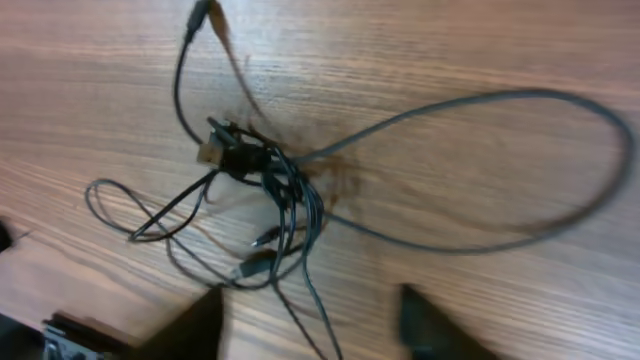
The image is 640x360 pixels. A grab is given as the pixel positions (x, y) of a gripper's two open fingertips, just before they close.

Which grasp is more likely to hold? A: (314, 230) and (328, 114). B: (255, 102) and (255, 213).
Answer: B

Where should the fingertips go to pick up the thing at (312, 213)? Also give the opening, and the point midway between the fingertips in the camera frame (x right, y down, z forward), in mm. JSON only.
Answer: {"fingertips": [[259, 190], [260, 131]], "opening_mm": 41, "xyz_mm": [-37, -11, 211]}

